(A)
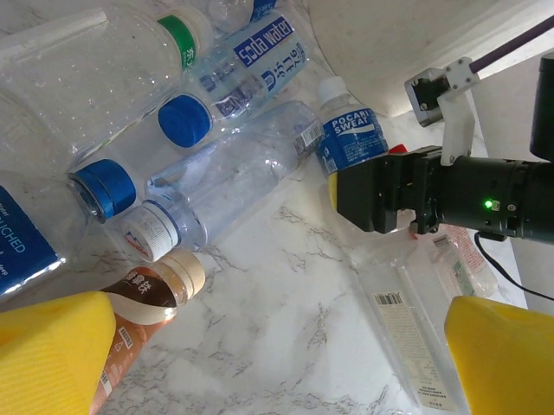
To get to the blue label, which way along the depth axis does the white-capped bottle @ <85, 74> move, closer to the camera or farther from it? Farther.
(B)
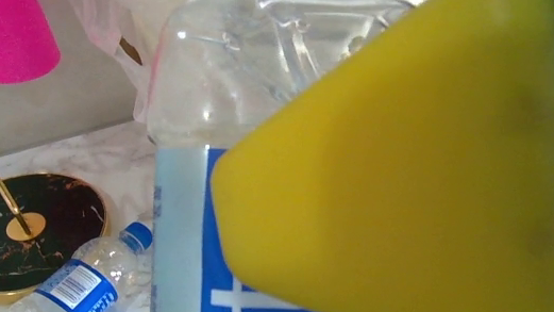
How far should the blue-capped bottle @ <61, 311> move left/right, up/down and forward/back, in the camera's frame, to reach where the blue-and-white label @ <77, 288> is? 7 mm to the right, 17 mm up, 11 mm forward.
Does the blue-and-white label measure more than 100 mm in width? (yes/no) No.
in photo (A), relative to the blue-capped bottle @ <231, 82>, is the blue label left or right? Right.
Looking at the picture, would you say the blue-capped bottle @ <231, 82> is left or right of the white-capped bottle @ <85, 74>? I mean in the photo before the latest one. Right.
